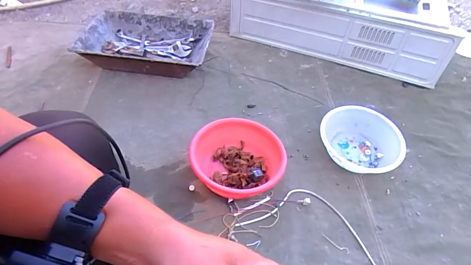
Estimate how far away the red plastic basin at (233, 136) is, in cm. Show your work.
Edge pixels: (188, 158), (287, 158)
Real size ≈ 27.7 cm
Size in the image = 287 - 188 = 99 px
Focal length ≈ 300 px
Distance = focal length * real size / size in the image = 300 * 27.7 / 99 = 83.9 cm
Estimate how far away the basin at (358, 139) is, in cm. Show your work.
Edge pixels: (321, 139), (405, 139)
Real size ≈ 26.1 cm
Size in the image = 405 - 321 = 84 px
Distance = focal length * real size / size in the image = 300 * 26.1 / 84 = 93.2 cm
